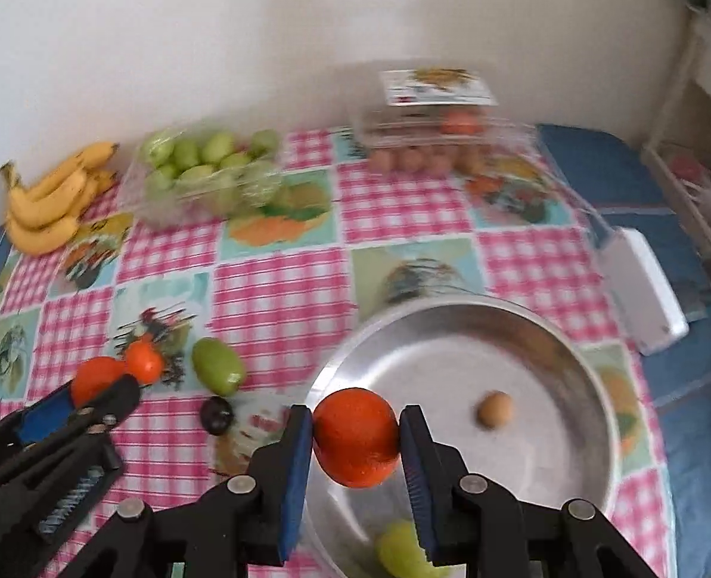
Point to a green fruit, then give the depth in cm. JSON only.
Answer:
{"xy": [404, 554], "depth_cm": 17.9}

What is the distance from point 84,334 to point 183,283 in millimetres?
132

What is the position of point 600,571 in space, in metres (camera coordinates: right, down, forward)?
(0.048, 0.053, 0.042)

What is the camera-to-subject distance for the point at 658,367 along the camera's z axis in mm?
256

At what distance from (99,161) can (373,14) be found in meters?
0.387

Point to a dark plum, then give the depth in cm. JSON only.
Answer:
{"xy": [218, 415], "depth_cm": 24.3}

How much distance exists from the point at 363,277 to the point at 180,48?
344 millimetres

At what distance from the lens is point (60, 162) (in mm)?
389

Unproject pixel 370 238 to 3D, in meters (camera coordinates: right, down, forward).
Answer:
(0.014, -0.047, 0.340)

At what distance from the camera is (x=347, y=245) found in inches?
13.28

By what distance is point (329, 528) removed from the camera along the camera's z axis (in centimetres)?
20.1

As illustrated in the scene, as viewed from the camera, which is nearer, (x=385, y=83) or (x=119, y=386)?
(x=119, y=386)

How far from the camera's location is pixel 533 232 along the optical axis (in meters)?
0.335

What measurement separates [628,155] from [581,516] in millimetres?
579

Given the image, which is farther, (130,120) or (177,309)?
(130,120)

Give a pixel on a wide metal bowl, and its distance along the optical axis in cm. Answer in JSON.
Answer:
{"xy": [580, 384], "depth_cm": 23.4}

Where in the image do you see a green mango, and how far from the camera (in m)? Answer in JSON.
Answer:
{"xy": [218, 366], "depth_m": 0.253}

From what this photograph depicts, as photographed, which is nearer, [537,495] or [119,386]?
[119,386]

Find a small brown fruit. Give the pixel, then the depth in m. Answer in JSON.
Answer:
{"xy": [495, 409], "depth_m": 0.235}

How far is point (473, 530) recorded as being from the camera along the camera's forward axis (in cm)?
6.4

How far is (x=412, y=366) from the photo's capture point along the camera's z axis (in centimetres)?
27.4

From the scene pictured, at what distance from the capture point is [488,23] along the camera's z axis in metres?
0.335
